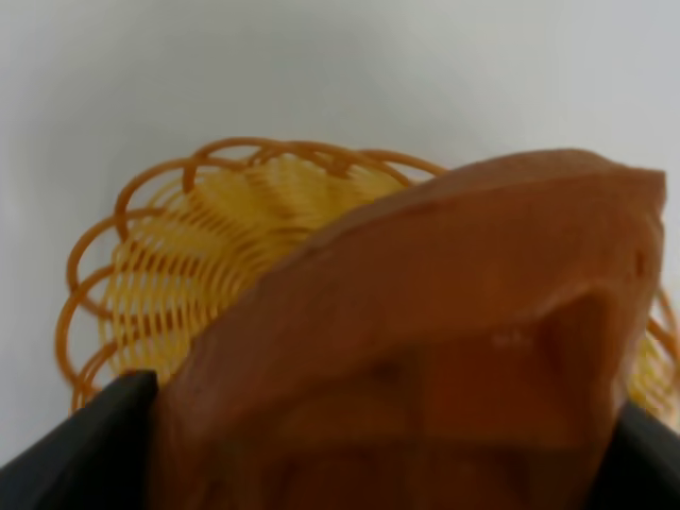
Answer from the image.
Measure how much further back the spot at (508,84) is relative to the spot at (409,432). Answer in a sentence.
Seen from the camera, the spot at (508,84) lies further off than the spot at (409,432) by about 141 mm.
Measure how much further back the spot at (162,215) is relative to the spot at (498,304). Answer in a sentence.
Seen from the camera, the spot at (162,215) lies further off than the spot at (498,304) by about 131 mm.
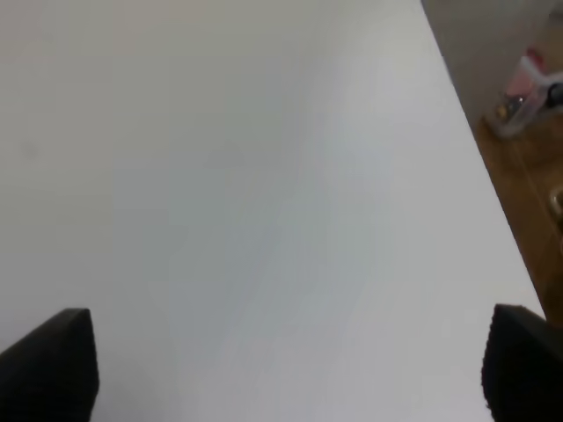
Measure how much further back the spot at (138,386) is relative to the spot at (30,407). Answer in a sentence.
Seen from the camera, the spot at (138,386) lies further off than the spot at (30,407) by about 262 mm.
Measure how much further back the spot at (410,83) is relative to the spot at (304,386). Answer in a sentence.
Seen from the camera, the spot at (410,83) lies further off than the spot at (304,386) by about 156 mm.
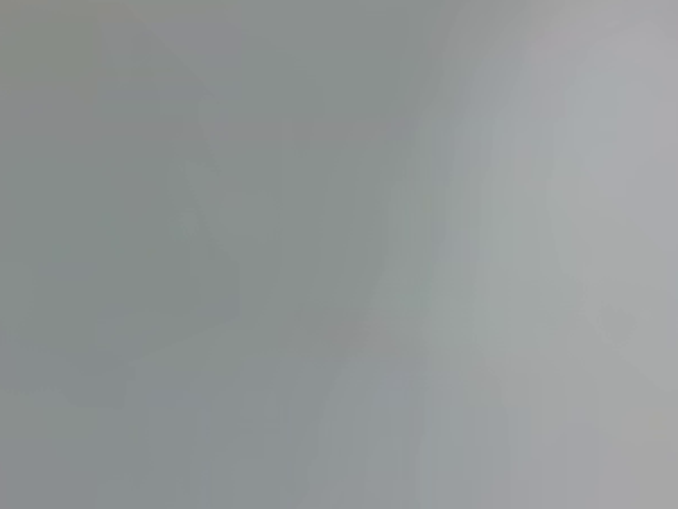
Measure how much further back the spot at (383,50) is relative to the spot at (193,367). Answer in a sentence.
Seen from the camera, the spot at (383,50) lies further off than the spot at (193,367) by about 109 mm.
